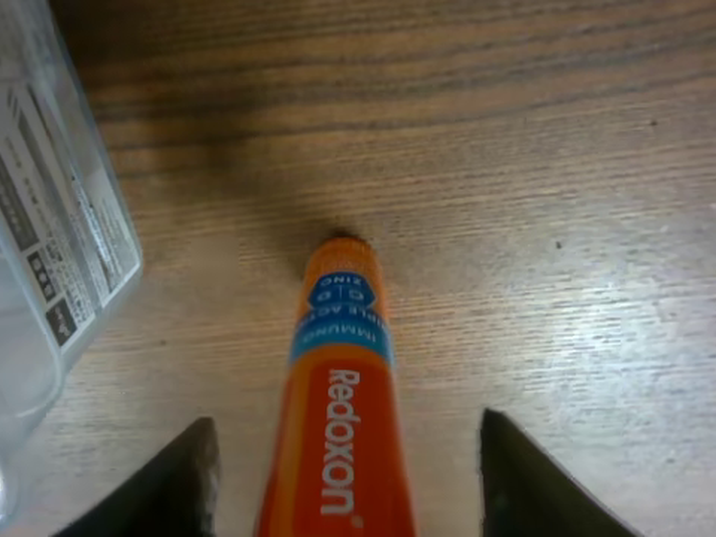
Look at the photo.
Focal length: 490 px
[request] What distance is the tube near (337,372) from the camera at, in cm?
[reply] 10.6 centimeters
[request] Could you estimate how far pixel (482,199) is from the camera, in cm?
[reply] 16.8 centimeters
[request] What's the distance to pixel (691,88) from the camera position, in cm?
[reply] 15.5 centimeters
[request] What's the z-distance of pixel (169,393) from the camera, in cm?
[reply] 20.0 centimeters
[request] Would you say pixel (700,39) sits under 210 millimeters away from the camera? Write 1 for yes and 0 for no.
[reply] 1
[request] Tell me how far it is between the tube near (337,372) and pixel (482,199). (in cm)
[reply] 9.0 centimeters
